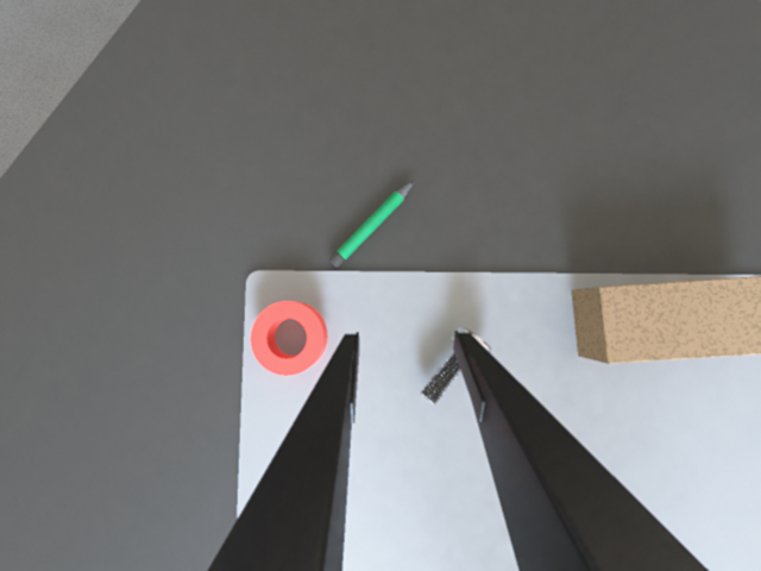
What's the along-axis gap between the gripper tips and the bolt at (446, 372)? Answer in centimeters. Close to 10.7 cm.
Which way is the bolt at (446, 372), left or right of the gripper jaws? My answer: right.
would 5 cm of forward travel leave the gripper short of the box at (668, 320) Yep.
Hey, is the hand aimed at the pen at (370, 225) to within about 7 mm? Nope.
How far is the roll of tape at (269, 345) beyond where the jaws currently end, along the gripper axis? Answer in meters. About 0.125 m.
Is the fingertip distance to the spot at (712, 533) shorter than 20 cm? Nope.
